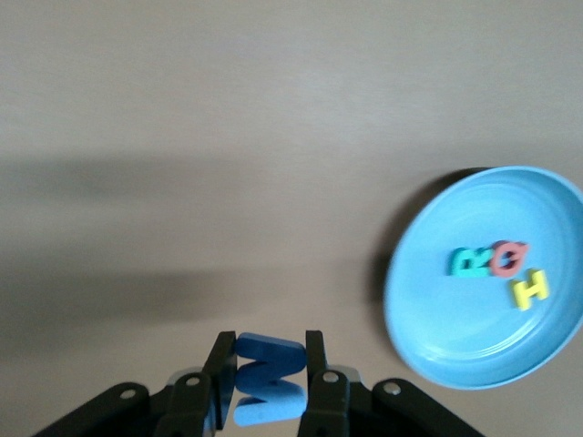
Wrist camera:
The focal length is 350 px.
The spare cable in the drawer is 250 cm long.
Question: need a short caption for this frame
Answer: A robot gripper holds a blue piece near a plate of colourful letters.

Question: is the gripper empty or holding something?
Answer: It's holding a blue piece between its black fingers.

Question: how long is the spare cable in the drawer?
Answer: 250 cm

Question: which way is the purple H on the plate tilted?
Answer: The H is yellow, not purple.

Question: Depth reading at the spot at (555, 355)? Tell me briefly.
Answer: About 31.4 centimeters.

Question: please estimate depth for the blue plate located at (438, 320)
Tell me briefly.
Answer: Looks like 30.7 centimeters.

